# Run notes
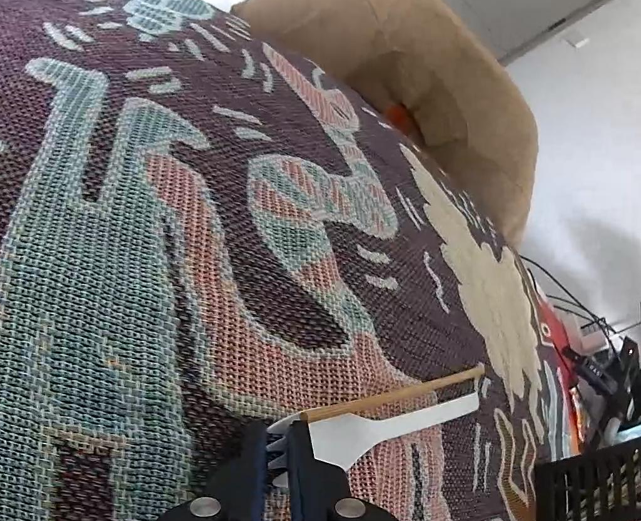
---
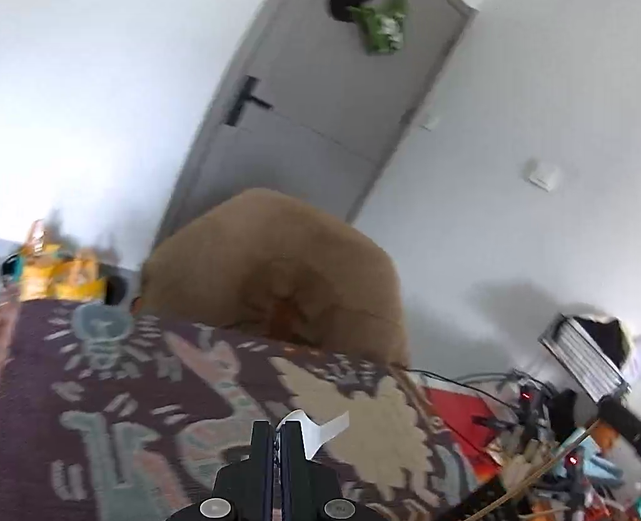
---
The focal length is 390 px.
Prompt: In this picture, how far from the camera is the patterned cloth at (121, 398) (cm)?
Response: 33.9 centimetres

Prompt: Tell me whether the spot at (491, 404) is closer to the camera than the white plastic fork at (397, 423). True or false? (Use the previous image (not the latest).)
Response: False

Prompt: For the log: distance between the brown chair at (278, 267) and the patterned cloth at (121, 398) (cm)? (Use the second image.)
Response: 46.1 centimetres

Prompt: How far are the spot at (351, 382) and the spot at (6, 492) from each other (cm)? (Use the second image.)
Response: 51.2 centimetres

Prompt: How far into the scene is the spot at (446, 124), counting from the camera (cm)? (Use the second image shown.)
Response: 157.4 centimetres

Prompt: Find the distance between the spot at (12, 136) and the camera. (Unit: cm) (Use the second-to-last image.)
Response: 10.1 centimetres

